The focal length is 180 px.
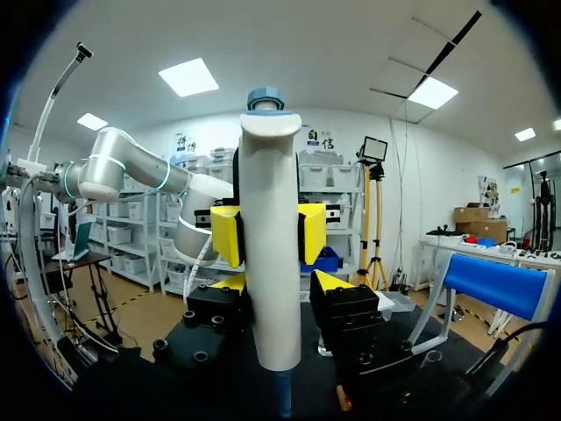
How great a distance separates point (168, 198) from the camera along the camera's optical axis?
2274 mm

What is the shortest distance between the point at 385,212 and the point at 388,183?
0.416 m

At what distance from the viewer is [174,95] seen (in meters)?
1.859

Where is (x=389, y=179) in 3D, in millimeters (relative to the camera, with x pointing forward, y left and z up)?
(2314, -1497, 365)

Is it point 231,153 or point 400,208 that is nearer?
point 231,153

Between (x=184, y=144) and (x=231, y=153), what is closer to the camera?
(x=231, y=153)

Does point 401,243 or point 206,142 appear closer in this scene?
point 401,243

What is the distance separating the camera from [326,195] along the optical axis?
2.107 metres

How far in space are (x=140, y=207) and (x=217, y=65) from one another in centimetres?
197.1

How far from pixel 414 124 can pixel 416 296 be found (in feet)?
8.812

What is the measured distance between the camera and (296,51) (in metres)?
1.330

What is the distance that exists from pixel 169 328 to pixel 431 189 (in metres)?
3.877

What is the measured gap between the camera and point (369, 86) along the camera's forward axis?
1747mm

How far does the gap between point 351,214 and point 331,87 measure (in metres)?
1.610

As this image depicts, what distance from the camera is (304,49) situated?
1300 millimetres

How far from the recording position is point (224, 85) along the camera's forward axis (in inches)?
73.15

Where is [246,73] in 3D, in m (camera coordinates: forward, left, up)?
(1.667, 0.423, 1.481)

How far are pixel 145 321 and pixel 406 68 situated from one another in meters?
3.739

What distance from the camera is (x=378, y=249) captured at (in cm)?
182.2

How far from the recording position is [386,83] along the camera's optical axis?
161.3cm

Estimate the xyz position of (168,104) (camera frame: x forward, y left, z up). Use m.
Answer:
(2.046, 1.710, 1.481)
